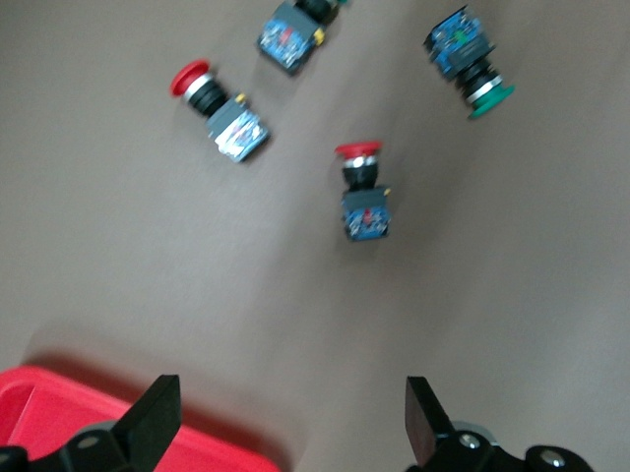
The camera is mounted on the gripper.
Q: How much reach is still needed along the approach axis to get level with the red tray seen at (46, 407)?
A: It's 16.4 cm.
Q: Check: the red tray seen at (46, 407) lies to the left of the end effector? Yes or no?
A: Yes.
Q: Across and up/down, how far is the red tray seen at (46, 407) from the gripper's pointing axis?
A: The gripper should go 23.2 cm to the left and 10.2 cm down.
